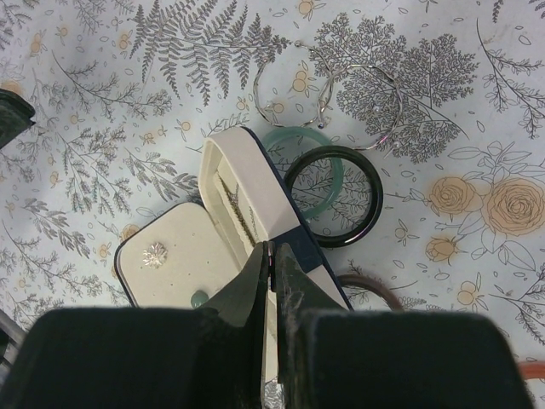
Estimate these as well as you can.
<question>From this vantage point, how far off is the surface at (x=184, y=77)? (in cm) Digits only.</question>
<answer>29.6</answer>
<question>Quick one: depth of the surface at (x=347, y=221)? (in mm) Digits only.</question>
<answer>260</answer>
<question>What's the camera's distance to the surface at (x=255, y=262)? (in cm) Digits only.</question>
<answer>11.7</answer>
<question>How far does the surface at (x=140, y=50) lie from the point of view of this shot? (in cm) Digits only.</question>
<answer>30.9</answer>
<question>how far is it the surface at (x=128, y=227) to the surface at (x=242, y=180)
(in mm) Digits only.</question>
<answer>205</answer>
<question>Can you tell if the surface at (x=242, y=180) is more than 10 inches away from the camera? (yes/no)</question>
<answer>No.</answer>
